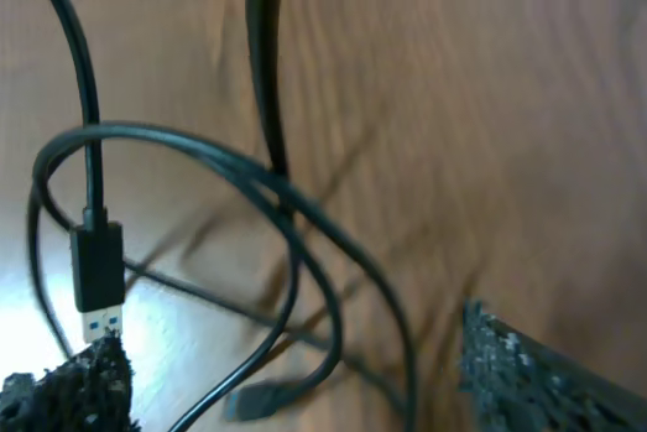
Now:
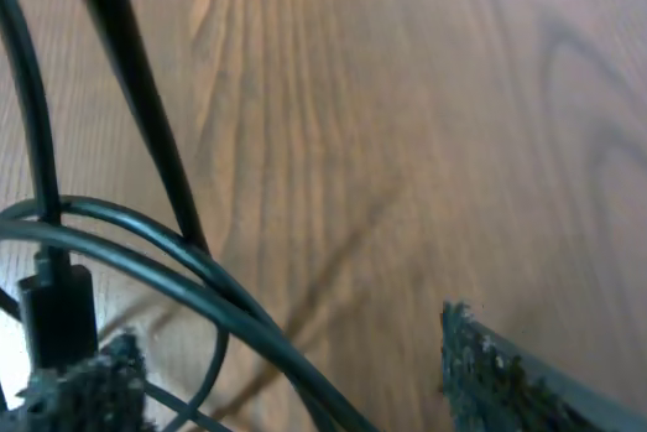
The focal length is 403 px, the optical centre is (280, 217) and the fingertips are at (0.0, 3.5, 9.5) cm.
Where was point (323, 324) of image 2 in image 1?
[347, 207]
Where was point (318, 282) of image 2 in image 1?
[340, 171]
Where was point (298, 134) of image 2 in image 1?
[308, 50]
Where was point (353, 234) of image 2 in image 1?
[368, 129]
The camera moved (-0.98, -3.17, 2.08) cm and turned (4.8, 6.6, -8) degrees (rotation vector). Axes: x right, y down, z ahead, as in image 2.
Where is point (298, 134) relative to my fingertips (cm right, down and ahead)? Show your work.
Match in image 1: (308, 50)
Lens distortion: small
Without the rotation = (308, 50) rotated by (-4.8, -6.6, 8) degrees = (281, 91)
Parallax in y = 91 - 134 = -43 px
Pixels from centre = 91 - 217 = -126 px
Depth = (focal length × move down - pixels from centre × move ahead) / parallax = (403 × (-3.17) - (-126) × 2.08) / (-43) = (-1277.51 - (-262.08)) / (-43) = -1015.43 / (-43) = 23.6 cm
Right of the camera = (x - centre x) × depth / focal length = (298 - 280) × 23.6 / 403 = 1.1 cm
Down from the camera = (y - centre y) × depth / focal length = (134 - 217) × 23.6 / 403 = -4.9 cm
From the fingertips = (right, down, depth) - fingertips = (1.1, -4.9, 23.6) - (0.0, 3.5, 9.5) = (1.1, -8.4, 14.1) cm
Between the fingers? no
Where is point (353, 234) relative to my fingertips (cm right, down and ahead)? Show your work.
Match in image 1: (368, 129)
Lens distortion: small
Without the rotation = (368, 129) rotated by (-4.8, -6.6, 8) degrees = (328, 175)
Parallax in y = 175 - 234 = -59 px
Pixels from centre = 175 - 217 = -42 px
Depth = (focal length × move down - pixels from centre × move ahead) / parallax = (403 × (-3.17) - (-42) × 2.08) / (-59) = (-1277.51 - (-87.36)) / (-59) = -1190.15 / (-59) = 20.2 cm
Right of the camera = (x - centre x) × depth / focal length = (353 - 280) × 20.2 / 403 = 3.7 cm
Down from the camera = (y - centre y) × depth / focal length = (234 - 217) × 20.2 / 403 = 0.9 cm
From the fingertips = (right, down, depth) - fingertips = (3.7, 0.9, 20.2) - (0.0, 3.5, 9.5) = (3.7, -2.6, 10.7) cm
Between the fingers? no
